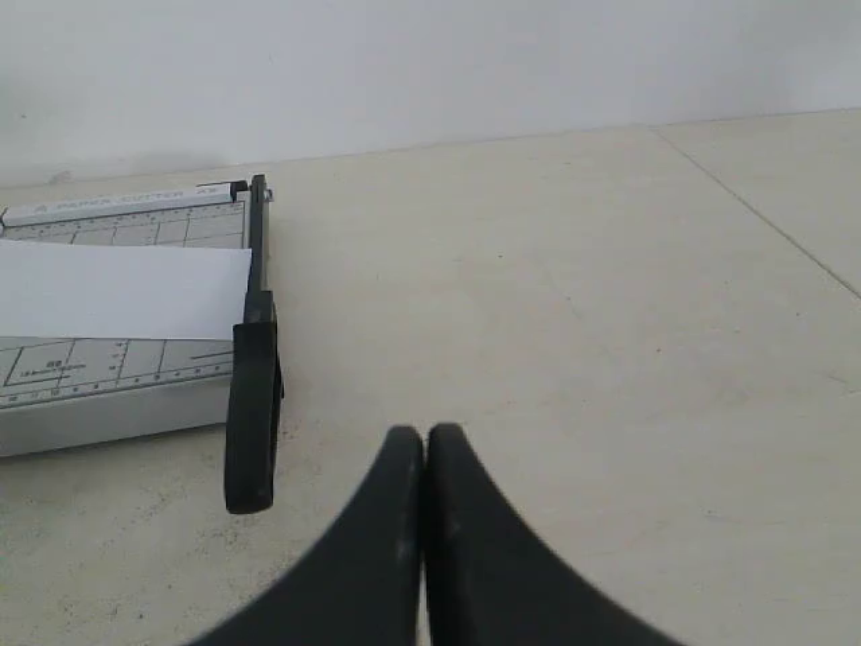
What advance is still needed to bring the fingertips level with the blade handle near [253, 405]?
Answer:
Approximately 14.5 centimeters.
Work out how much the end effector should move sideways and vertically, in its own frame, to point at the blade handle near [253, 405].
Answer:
Left by 7.1 centimeters, then down by 7.0 centimeters.
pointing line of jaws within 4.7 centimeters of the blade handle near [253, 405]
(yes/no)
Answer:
No.
